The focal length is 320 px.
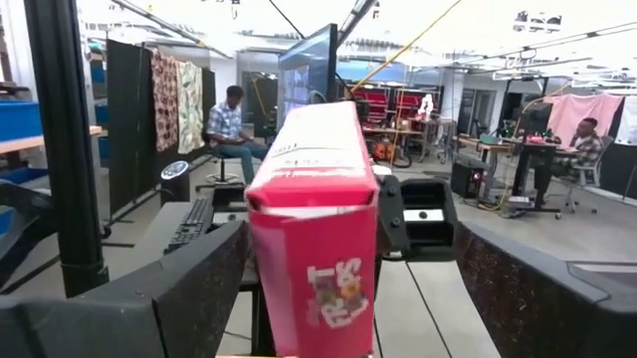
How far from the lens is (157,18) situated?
15.176 ft

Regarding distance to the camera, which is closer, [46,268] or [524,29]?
[46,268]

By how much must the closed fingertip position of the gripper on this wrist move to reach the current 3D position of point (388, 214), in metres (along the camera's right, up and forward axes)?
(0.036, -0.005, 0.118)

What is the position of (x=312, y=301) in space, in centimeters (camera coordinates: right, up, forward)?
(-0.4, -4.0, 10.7)

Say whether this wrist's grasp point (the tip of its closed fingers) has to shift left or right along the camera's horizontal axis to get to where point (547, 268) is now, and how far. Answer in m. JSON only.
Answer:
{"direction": "right", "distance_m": 0.040}

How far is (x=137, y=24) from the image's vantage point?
4857 mm

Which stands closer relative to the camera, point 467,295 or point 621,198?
point 467,295

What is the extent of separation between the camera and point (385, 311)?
2.208m

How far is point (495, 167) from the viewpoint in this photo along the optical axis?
15.259ft

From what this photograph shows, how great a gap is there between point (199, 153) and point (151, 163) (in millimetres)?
1765

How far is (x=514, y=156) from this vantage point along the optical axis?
444.3 cm

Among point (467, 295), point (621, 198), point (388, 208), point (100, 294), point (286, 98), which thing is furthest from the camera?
point (621, 198)

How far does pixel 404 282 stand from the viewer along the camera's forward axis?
2.572m

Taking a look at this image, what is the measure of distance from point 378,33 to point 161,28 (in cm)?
347.3

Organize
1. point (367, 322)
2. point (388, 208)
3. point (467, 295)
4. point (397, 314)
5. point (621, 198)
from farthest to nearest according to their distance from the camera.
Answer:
point (621, 198), point (467, 295), point (397, 314), point (388, 208), point (367, 322)

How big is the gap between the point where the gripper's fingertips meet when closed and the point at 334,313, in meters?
0.028

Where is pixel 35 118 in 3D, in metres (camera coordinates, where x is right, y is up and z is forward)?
(-1.812, 0.394, 2.011)

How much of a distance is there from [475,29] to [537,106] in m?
1.878

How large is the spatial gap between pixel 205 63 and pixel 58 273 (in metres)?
4.231

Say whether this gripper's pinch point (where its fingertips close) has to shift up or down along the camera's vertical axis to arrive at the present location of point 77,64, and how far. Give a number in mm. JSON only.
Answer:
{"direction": "up", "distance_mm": 147}

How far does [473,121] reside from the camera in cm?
554.8

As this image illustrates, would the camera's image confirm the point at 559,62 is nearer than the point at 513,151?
No

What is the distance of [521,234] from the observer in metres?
3.633

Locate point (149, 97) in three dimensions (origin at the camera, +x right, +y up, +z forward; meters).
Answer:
(-2.011, 0.970, 3.729)

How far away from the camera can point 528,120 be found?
4106 mm

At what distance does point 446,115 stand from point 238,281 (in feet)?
20.267

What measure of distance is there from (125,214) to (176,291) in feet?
13.207
